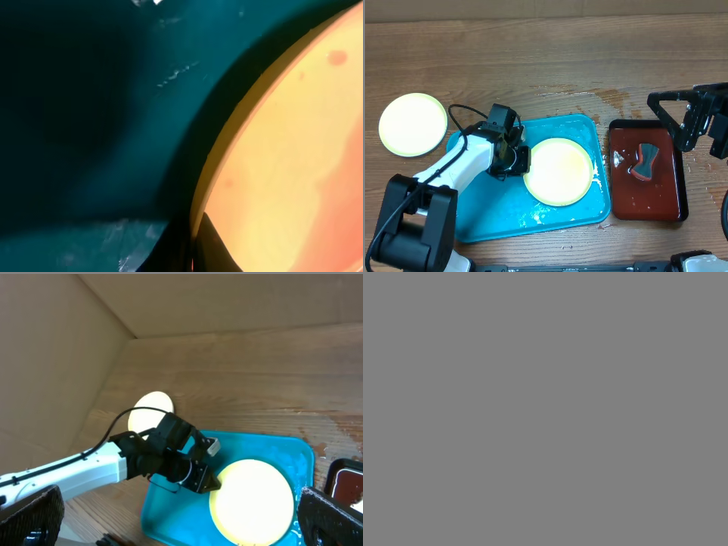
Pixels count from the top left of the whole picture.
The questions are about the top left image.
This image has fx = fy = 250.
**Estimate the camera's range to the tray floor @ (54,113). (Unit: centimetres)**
7 centimetres

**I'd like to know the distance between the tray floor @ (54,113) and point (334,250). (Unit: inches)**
6 inches

